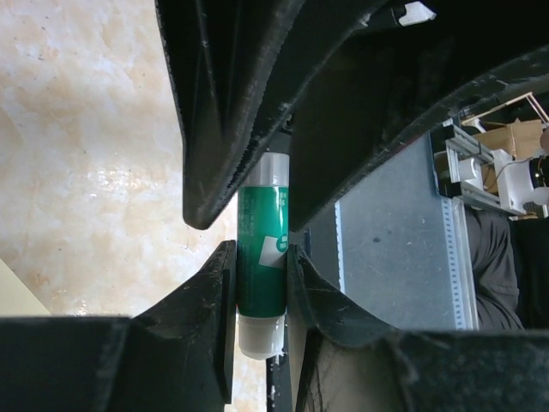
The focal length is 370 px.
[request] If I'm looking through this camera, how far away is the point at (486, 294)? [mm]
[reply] 869
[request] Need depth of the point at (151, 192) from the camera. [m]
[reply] 0.309
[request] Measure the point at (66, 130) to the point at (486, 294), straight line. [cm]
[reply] 91.9
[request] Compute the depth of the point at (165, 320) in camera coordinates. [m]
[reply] 0.072
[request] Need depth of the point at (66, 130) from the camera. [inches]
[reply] 10.6
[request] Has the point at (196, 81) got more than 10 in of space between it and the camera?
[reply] No
